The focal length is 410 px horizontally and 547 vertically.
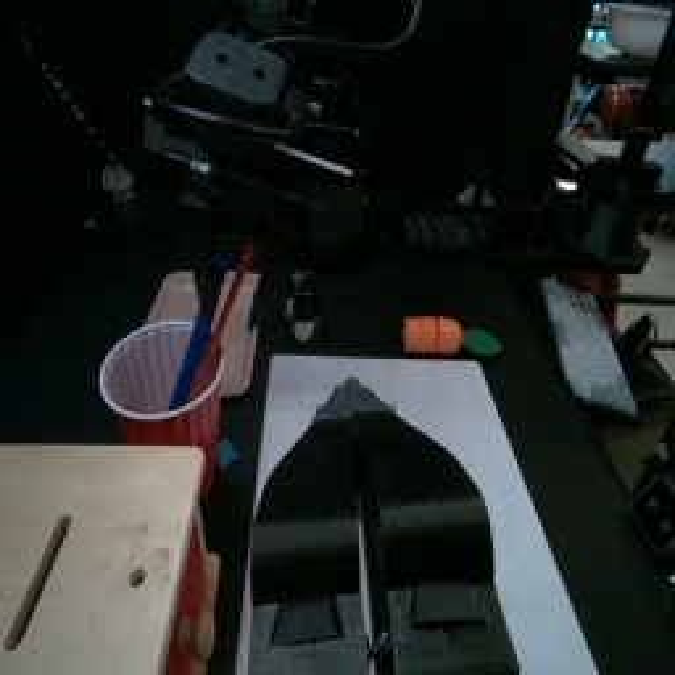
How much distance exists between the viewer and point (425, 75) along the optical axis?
0.78 metres

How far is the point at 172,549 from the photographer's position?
0.20m

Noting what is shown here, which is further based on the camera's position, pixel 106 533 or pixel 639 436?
pixel 639 436

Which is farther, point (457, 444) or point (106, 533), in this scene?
point (457, 444)

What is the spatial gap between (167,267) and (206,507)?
14.82 inches

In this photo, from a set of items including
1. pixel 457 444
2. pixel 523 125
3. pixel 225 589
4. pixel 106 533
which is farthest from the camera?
pixel 523 125

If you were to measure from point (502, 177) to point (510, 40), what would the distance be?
0.19m

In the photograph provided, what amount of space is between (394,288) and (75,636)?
51.7 centimetres

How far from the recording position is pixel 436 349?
521 mm

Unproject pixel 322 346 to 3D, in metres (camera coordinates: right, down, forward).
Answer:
(-0.019, 0.002, 0.528)

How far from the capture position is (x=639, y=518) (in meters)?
0.37

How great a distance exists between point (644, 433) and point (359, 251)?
49.0 centimetres

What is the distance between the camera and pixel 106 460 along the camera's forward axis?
237 mm

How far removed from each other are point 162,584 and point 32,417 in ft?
1.11

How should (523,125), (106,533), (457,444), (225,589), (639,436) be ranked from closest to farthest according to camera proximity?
(106,533) → (225,589) → (457,444) → (639,436) → (523,125)

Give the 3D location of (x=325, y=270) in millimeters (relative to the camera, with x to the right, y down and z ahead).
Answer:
(-20, -90, 660)

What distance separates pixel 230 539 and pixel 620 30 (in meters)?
1.47

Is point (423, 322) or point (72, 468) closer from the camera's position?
point (72, 468)

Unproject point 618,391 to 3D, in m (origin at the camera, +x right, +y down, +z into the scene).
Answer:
(0.444, 0.056, 0.637)

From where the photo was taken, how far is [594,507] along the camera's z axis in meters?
0.39

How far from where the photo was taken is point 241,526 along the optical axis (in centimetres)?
35.4

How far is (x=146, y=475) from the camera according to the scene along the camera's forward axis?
0.23 metres

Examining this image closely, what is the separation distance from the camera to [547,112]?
0.78 metres
